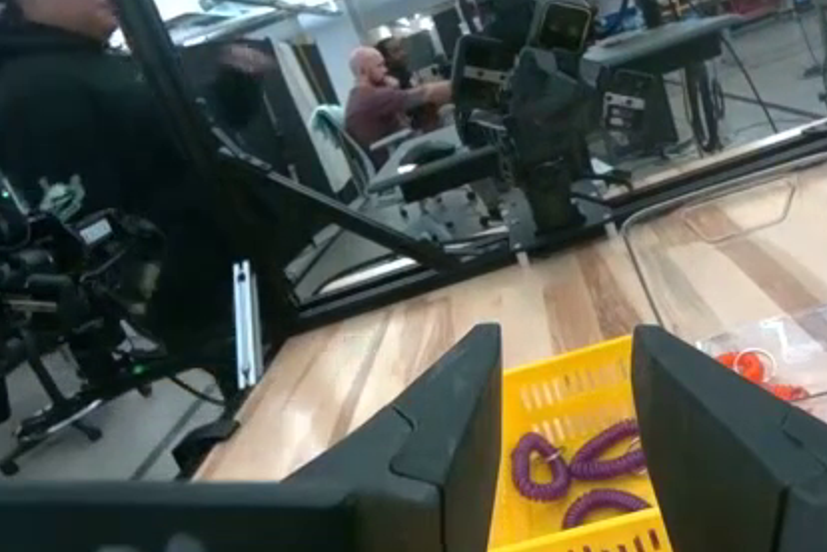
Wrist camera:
**Question:** Along the approach vector, what's the offset from the TCP to the purple coil at <536, 491>?
**Answer:** roughly 185 millimeters

**Question:** How far past the fingertips, in the pointing direction, is the yellow tray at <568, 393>?
**Answer:** roughly 249 millimeters

